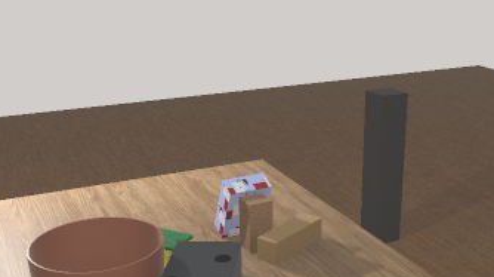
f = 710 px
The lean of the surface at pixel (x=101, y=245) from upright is 7 deg.
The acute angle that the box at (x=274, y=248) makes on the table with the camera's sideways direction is 49 deg.
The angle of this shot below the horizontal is 17 deg.
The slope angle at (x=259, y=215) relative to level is 90 deg.
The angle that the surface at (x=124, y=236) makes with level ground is 86 deg.
